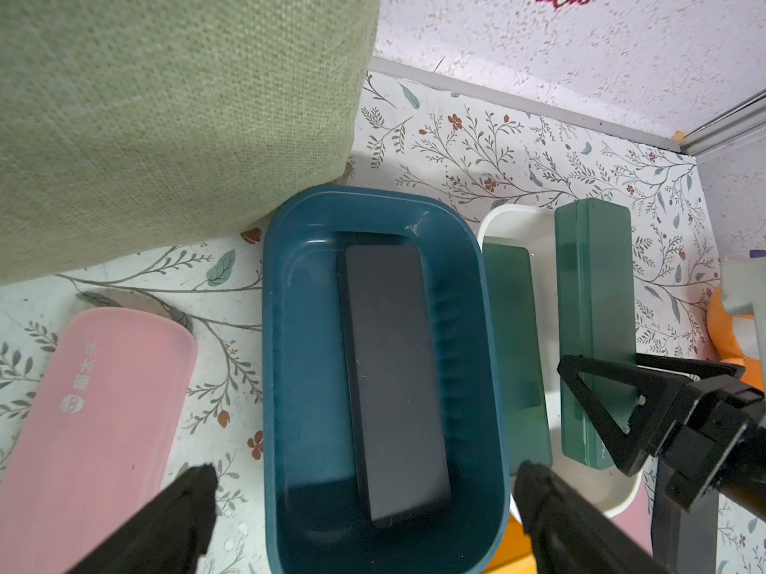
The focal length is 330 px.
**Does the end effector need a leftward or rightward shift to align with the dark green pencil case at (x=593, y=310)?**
right

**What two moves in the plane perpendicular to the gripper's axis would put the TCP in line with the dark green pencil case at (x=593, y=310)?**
0.167 m right, then 0.037 m down

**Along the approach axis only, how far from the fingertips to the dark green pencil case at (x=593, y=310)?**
0.161 m

